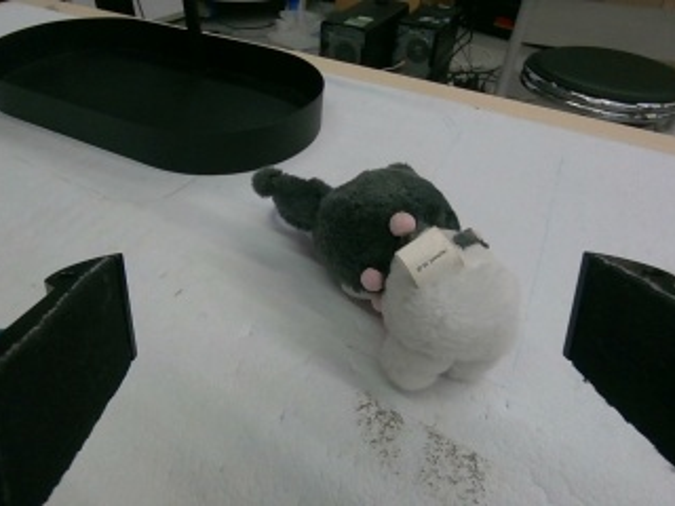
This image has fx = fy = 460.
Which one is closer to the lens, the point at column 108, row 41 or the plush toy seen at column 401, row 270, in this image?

the plush toy seen at column 401, row 270

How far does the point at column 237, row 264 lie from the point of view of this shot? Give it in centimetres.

around 22.9 cm

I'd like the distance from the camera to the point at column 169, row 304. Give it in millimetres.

around 206 mm

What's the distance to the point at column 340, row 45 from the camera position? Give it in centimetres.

around 150.4 cm

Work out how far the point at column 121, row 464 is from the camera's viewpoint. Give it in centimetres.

around 15.2 cm

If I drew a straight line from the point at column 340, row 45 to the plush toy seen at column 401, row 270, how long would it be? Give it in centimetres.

around 150.6 cm

